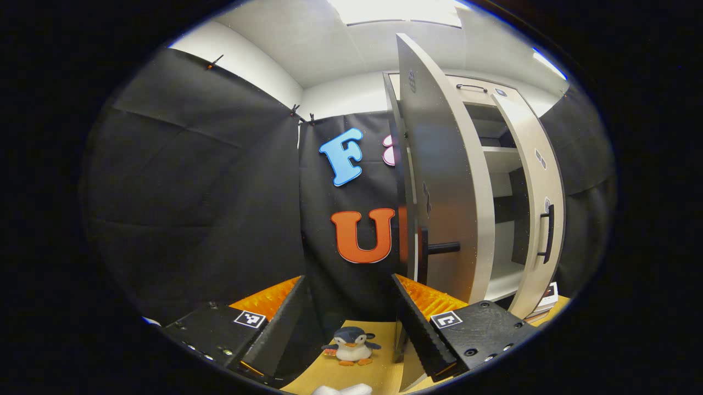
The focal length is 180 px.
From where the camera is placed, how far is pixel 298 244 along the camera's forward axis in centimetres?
82.5

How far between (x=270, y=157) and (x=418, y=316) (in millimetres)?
830

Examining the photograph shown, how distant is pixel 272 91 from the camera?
107.5cm

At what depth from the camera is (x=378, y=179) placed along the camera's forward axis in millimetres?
892

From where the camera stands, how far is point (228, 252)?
47.9 centimetres

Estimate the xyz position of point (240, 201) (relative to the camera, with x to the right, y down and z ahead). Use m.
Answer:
(-0.410, 0.009, 0.566)

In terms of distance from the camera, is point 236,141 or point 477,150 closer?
point 477,150

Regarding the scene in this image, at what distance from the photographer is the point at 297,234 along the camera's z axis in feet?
2.75

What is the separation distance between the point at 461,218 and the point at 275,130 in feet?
2.91

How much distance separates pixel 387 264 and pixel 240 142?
0.93 m

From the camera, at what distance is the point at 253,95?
1.893ft

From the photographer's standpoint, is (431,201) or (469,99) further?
(469,99)

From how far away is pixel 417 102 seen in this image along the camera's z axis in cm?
20.6

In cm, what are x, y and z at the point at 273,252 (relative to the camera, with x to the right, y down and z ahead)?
(-32.8, 25.5, 67.0)

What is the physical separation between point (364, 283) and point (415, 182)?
739mm

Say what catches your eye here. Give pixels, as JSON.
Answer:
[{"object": "counter", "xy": [379, 367]}]

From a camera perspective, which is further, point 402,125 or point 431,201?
point 402,125

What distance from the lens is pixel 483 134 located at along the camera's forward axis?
0.49 meters
